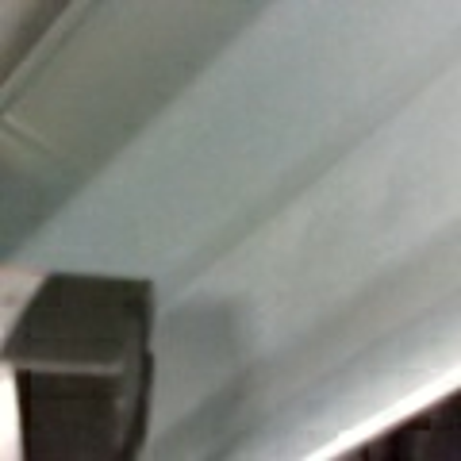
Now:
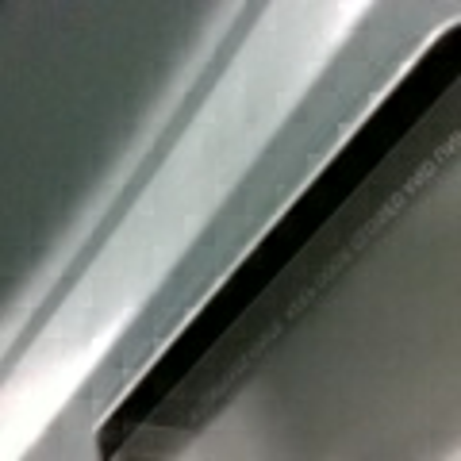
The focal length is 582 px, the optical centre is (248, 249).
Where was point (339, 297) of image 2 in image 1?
out of view
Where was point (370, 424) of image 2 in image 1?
out of view
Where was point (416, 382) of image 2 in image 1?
out of view
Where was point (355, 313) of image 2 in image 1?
out of view
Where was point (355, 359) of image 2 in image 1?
out of view
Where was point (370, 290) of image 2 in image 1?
out of view
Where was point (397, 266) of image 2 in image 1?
out of view
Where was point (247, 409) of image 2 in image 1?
out of view
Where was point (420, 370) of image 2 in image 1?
out of view
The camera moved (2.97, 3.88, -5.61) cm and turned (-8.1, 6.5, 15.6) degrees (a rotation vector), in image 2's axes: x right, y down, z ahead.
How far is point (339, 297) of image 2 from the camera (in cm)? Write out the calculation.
Same point in image 1: out of view, so can't triangulate
Depth by eye: about 17.8 cm
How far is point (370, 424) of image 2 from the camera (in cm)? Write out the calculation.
Same point in image 1: out of view, so can't triangulate
Depth by eye: about 16.7 cm
